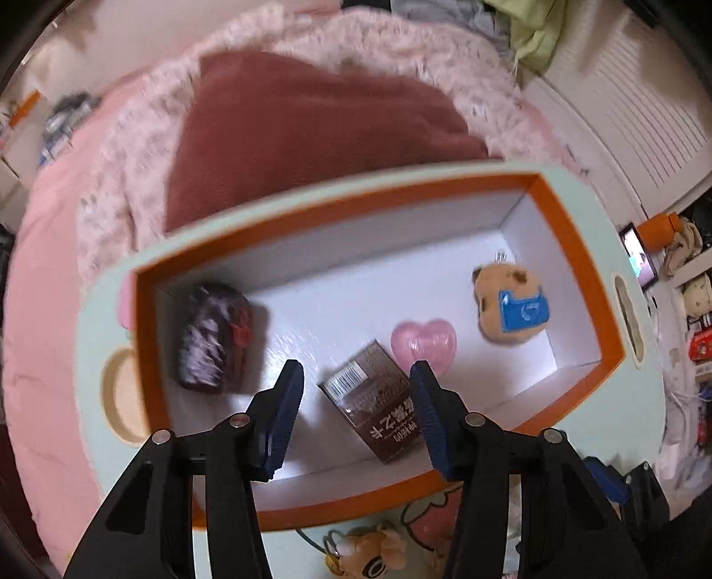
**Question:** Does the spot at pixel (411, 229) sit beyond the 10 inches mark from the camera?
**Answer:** no

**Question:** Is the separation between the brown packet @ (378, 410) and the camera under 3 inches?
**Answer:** no

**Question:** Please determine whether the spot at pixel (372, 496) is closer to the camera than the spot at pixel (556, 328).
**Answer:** yes

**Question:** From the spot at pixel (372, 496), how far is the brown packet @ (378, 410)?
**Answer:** roughly 1.9 inches

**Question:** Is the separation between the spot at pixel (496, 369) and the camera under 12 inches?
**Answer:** yes

